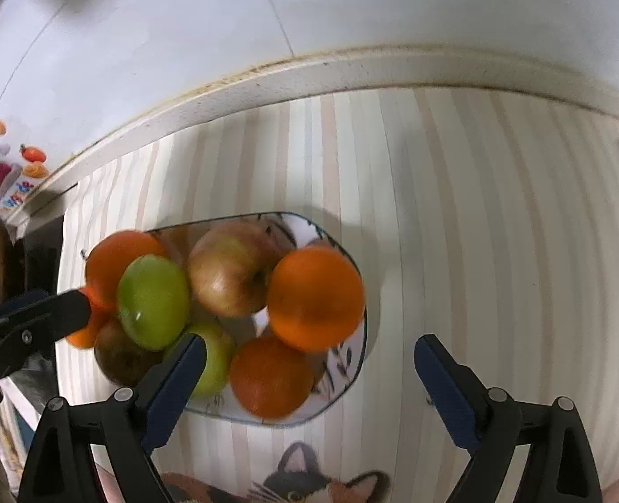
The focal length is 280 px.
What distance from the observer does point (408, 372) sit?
0.590 feet

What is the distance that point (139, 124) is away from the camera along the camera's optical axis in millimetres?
270

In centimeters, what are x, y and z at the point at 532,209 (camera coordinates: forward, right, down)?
(18.0, 19.6, -3.9)

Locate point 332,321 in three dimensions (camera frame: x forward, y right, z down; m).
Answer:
(0.145, 0.012, 0.038)

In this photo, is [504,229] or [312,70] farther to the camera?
[312,70]

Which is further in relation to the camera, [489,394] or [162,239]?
[162,239]

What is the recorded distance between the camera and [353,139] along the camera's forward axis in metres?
0.235

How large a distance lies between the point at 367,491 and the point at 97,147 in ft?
1.717

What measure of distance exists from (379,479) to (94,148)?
20.75 inches

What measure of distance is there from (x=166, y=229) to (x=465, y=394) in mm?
252

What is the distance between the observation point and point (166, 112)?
0.262 m

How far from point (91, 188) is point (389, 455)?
0.520 meters

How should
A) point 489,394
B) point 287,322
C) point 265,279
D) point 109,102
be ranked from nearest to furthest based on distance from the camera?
point 489,394, point 287,322, point 265,279, point 109,102

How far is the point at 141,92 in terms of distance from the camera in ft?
0.764

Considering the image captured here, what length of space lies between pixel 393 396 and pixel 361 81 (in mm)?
288

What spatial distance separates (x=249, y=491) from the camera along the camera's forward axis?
7.07 inches

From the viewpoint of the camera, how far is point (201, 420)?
0.208 meters

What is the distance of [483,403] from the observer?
0.061 m

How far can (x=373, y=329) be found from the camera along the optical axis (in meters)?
0.194

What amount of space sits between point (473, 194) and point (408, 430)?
197 millimetres

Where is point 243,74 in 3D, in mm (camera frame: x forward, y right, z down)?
(235, -67, -184)

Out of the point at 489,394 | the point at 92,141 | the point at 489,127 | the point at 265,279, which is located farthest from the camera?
the point at 92,141
